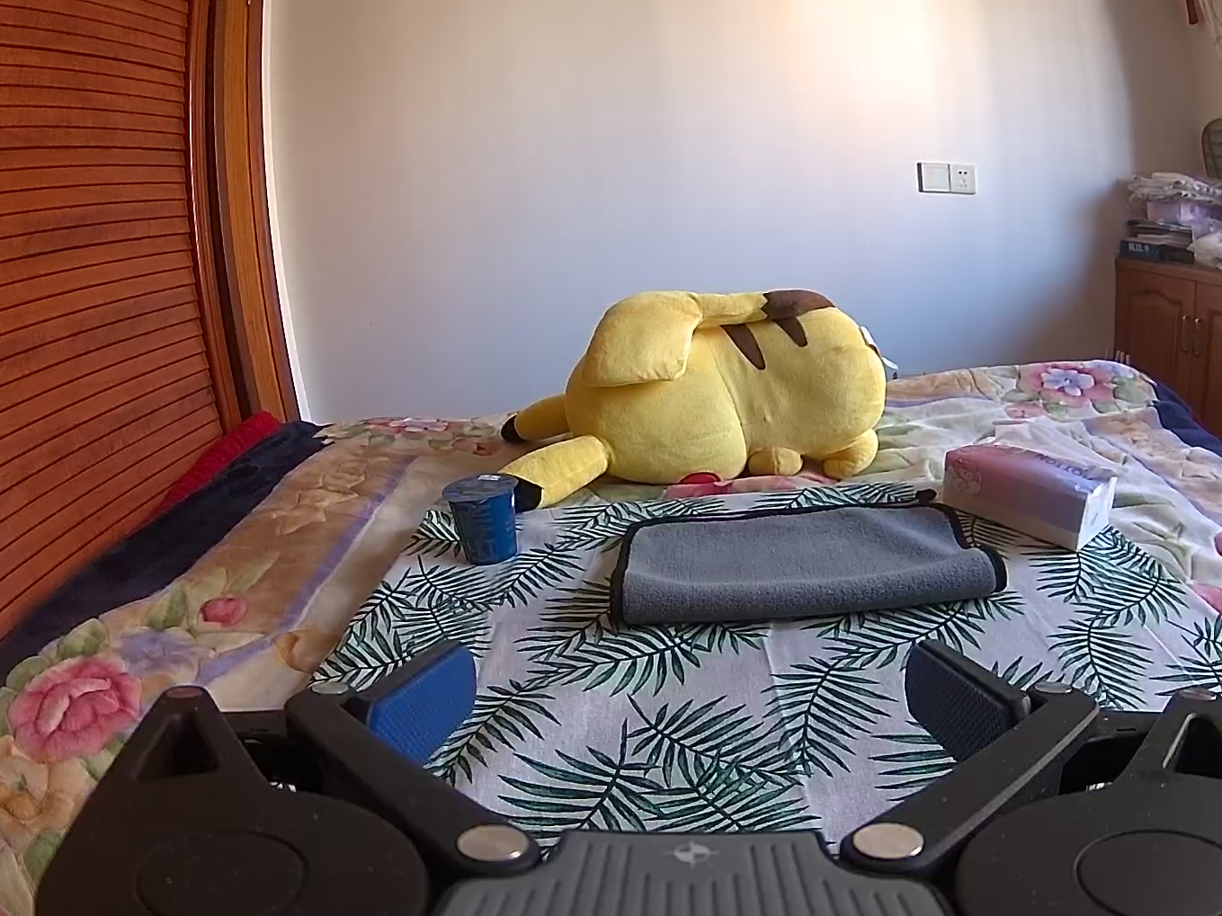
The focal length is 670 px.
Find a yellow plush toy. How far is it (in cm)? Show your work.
Pixel: (681, 386)
Opposite edges: (682, 292), (698, 471)
Span in pixels = √((698 − 682)² + (471 − 292)²) = 180 px
True span ≈ 20.9 cm
Distance = focal length × true span ÷ span in pixels = 670 × 20.9 ÷ 180 = 77.8 cm
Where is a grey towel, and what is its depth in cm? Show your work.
Pixel: (780, 564)
Opposite edges: (613, 577), (989, 550)
Span in pixels = √((989 − 613)² + (577 − 550)²) = 377 px
True span ≈ 27.8 cm
Distance = focal length × true span ÷ span in pixels = 670 × 27.8 ÷ 377 = 49.4 cm
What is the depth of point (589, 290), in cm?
168.4
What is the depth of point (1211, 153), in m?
1.418
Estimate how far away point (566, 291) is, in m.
1.682
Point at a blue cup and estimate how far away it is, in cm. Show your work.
Pixel: (481, 503)
Opposite edges: (480, 475), (480, 564)
Span in pixels = 564 − 475 = 89 px
True span ≈ 7.8 cm
Distance = focal length × true span ÷ span in pixels = 670 × 7.8 ÷ 89 = 58.7 cm
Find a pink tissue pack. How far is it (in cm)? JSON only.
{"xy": [1040, 495], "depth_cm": 53.2}
